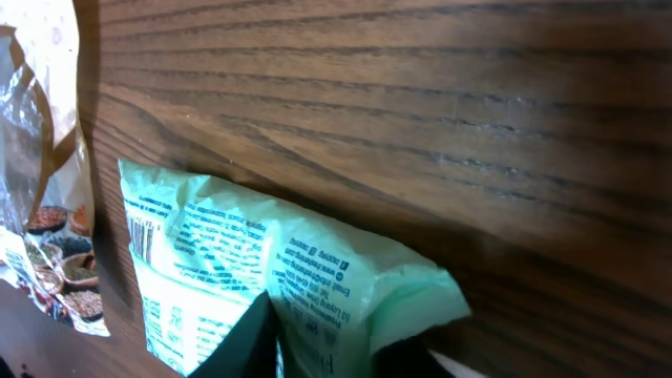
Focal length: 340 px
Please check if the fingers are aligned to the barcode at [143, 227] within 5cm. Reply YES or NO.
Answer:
NO
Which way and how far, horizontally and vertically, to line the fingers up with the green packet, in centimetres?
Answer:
3.0cm left, 1.6cm up
